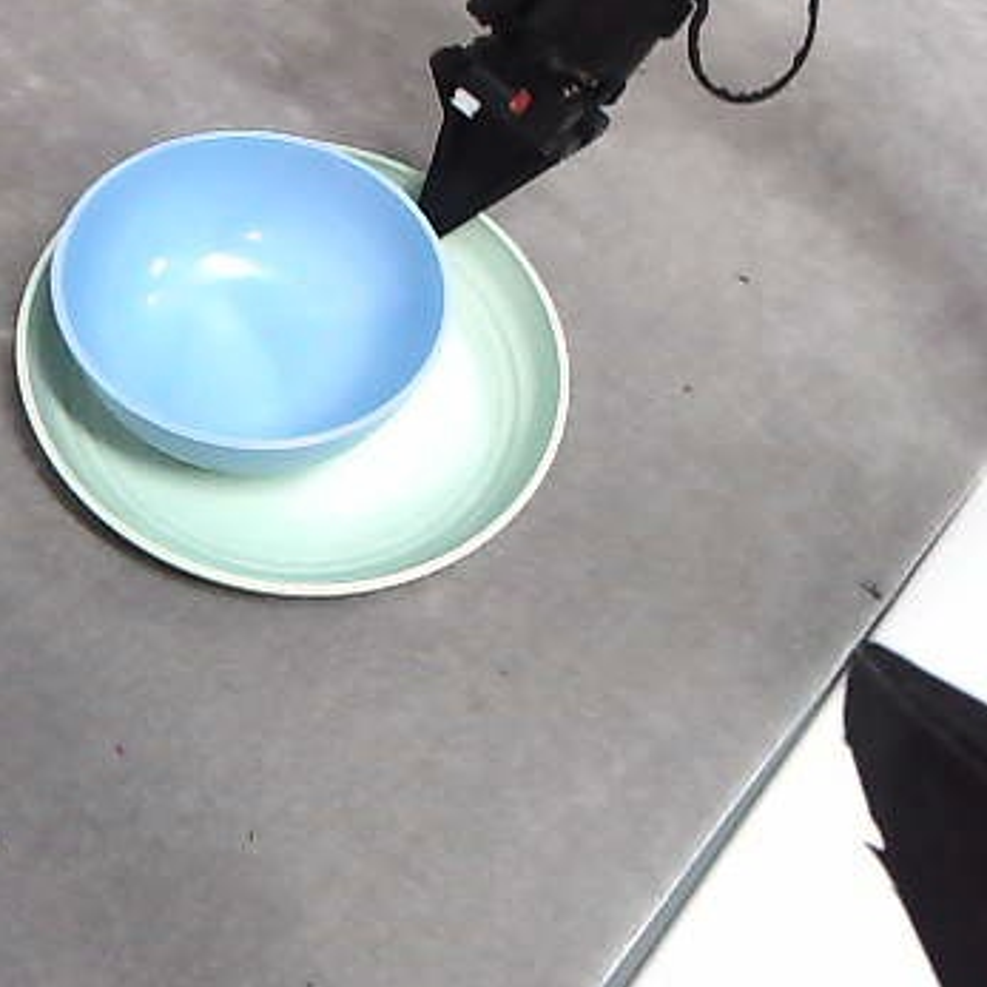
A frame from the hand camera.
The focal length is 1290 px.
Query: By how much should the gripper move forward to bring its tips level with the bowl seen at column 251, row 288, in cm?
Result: That'd be 38.6 cm.
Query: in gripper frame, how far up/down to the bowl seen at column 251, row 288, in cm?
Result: In the gripper's own frame, the vertical correction needed to align with the bowl seen at column 251, row 288 is 7.5 cm down.
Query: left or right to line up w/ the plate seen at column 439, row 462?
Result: Should be right.
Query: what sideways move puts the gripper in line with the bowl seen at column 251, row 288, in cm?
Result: My estimate is 5.0 cm to the left.
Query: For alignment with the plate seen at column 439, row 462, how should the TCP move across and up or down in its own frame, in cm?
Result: Go 2.3 cm to the right and 12.8 cm down.
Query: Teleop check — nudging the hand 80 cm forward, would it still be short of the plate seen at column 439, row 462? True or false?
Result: false
